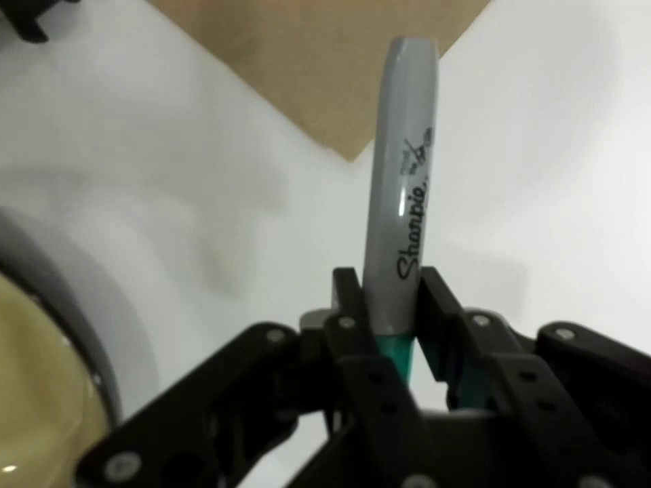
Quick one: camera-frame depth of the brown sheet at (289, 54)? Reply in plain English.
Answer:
Roughly 0.212 m.
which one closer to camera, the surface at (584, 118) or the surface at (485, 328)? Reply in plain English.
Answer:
I'd say the surface at (485, 328).
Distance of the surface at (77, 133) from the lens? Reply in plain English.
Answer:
Around 0.224 m.
